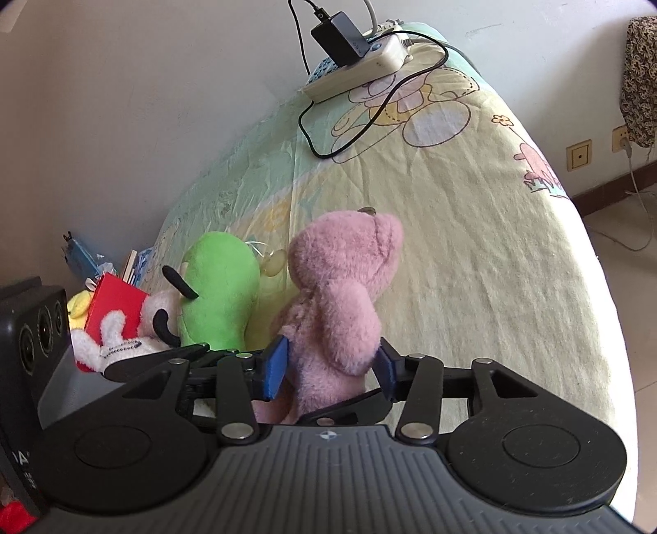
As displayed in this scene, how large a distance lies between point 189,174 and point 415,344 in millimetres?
711

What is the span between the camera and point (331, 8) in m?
0.373

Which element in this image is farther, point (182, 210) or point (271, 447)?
point (182, 210)

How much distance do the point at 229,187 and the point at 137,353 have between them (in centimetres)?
35.0

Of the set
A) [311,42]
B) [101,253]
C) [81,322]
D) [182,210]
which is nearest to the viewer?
[81,322]

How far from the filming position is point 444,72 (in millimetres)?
256

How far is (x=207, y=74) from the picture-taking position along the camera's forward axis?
1.549ft

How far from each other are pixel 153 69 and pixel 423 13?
0.521 meters

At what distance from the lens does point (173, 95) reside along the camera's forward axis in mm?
499

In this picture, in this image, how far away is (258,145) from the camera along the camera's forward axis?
0.498m

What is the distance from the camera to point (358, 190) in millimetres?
260

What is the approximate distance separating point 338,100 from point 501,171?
28.4 centimetres

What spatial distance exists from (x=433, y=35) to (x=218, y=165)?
511 millimetres

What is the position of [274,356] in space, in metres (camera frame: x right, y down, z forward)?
(-0.022, 0.034, 0.115)

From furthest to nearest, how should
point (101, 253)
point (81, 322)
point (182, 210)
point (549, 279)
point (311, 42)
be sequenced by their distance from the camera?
point (101, 253), point (182, 210), point (311, 42), point (81, 322), point (549, 279)

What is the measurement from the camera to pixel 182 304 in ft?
0.752

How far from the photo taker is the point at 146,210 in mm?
778

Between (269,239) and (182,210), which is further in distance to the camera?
(182,210)

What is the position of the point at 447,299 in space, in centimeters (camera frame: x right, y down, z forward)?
(6.6, 1.7, 16.3)

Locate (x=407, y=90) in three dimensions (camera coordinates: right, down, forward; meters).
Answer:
(0.083, -0.195, 0.285)

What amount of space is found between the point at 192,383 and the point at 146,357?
0.116m

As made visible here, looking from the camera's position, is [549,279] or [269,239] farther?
[269,239]

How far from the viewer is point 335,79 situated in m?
0.360
